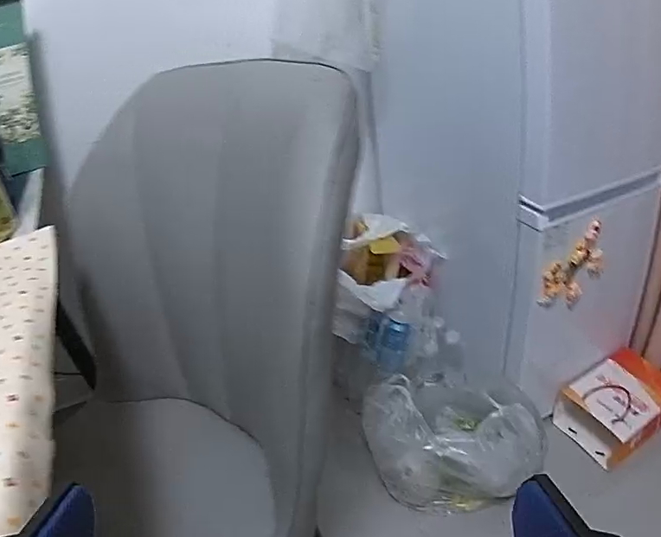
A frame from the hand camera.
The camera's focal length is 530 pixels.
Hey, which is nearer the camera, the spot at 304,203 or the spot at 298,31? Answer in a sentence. In the depth comparison of the spot at 304,203 and the spot at 298,31, the closer one is the spot at 304,203.
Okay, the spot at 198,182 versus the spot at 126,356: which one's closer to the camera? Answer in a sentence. Out of the spot at 198,182 and the spot at 126,356, closest to the camera is the spot at 198,182.
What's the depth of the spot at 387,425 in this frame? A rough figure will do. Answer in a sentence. Relative to the camera, the spot at 387,425 sits at a depth of 989 millimetres.
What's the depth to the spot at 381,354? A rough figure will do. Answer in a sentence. The spot at 381,354 is at a depth of 1073 millimetres.
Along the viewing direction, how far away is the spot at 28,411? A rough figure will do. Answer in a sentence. The distance between the lens and the spot at 28,411 is 350 millimetres.
